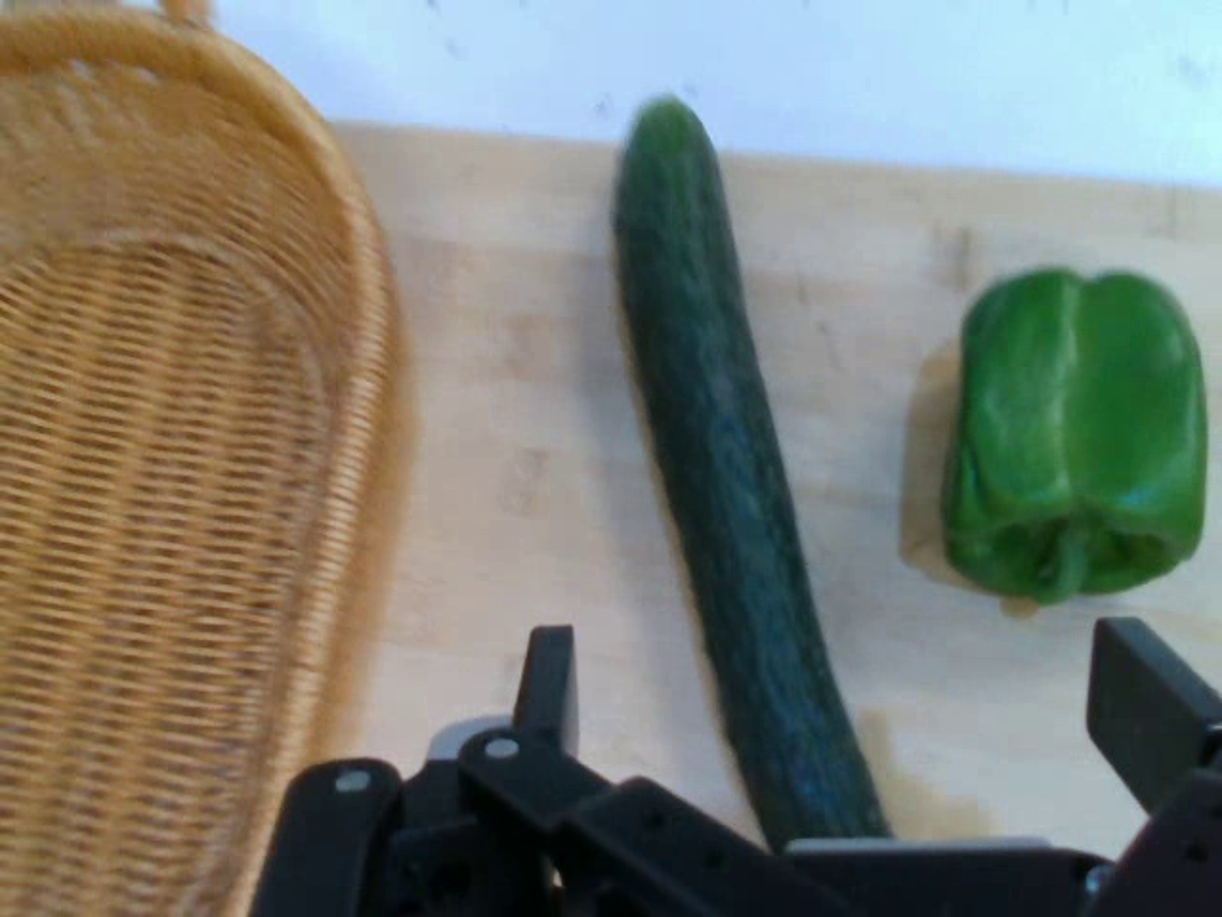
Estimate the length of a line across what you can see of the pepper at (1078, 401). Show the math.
Physical span ~ 8.6 cm
Opposite edges: (1068, 598), (1085, 277)
Apparent span = sqrt((1085 - 1068)**2 + (598 - 277)**2) = 321 px
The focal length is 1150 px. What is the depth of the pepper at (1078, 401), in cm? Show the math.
Distance from the camera = focal length * physical span / apparent span = 1150 * 8.6 / 321 = 30.8 cm
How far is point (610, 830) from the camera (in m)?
0.107
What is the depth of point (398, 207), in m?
0.420
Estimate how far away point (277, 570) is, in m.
0.373
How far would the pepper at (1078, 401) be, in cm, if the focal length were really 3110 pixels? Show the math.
Distance from the camera = focal length * physical span / apparent span = 3110 * 8.6 / 321 = 83.3 cm
